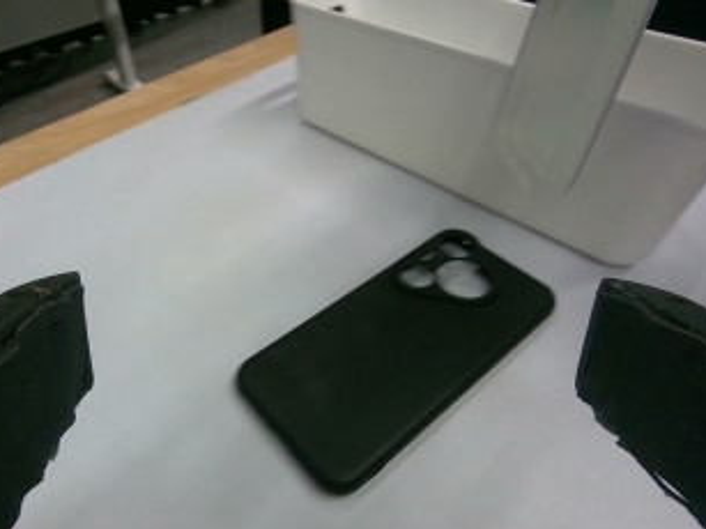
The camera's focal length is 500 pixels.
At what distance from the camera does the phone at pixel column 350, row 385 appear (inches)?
9.0 in
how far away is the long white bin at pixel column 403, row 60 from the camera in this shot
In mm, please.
303 mm
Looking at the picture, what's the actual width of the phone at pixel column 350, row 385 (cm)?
7.4 cm
